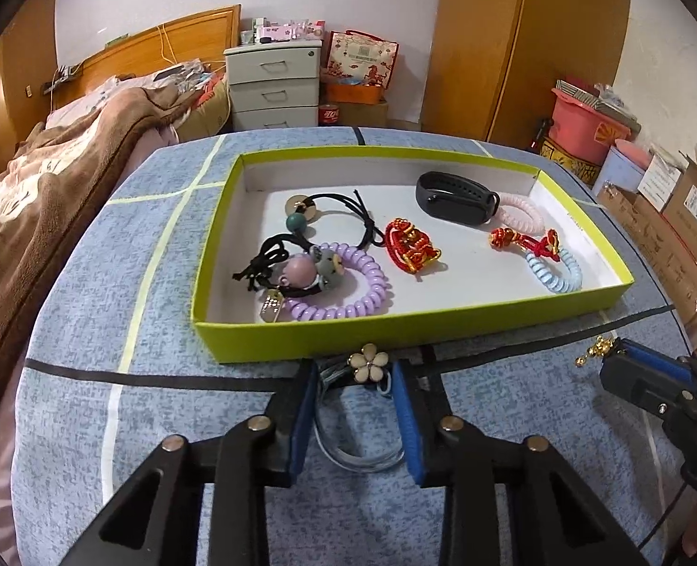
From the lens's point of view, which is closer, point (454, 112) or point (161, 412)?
point (161, 412)

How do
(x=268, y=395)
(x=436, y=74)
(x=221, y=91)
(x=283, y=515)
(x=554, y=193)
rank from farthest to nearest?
(x=436, y=74) → (x=221, y=91) → (x=554, y=193) → (x=268, y=395) → (x=283, y=515)

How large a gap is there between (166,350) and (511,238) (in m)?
0.220

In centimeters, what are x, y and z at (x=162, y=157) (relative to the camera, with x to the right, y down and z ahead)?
(-20.9, -14.3, 25.8)

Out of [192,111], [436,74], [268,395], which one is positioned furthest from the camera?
[436,74]

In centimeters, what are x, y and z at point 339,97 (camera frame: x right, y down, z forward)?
(-5.1, -93.4, 125.1)

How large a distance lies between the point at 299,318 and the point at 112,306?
120 mm

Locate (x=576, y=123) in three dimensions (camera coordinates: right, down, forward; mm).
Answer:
(762, -549, 645)

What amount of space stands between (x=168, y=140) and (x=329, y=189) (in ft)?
2.346

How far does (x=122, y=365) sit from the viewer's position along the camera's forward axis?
11.2 centimetres

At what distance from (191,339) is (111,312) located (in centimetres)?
6.5

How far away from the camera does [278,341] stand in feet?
0.360

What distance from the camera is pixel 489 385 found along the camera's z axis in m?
0.122

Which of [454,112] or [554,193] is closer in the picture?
[554,193]

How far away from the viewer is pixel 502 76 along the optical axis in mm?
704

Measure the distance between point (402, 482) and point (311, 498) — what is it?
36 millimetres

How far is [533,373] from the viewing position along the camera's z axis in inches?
4.94

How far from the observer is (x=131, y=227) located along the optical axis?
0.597 feet

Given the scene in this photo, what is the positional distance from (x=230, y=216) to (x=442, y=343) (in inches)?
5.52

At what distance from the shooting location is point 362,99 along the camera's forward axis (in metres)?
1.278

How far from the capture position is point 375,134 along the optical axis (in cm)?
29.8

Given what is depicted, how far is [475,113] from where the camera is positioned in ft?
3.003
